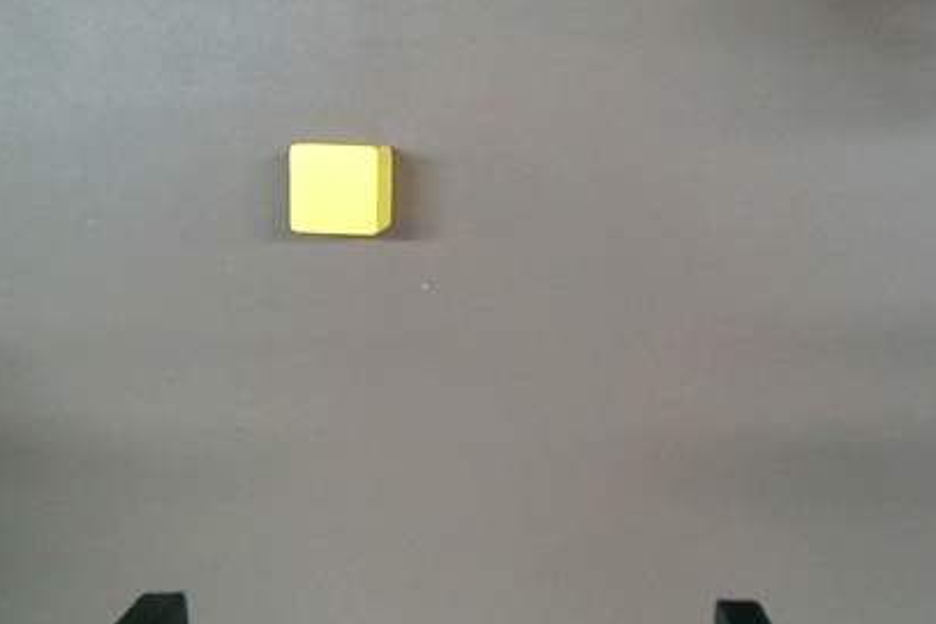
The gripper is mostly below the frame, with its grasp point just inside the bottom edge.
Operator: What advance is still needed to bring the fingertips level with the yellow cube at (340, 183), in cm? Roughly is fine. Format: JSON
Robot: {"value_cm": 35}
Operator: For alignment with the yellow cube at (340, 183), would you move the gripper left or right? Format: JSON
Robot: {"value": "left"}
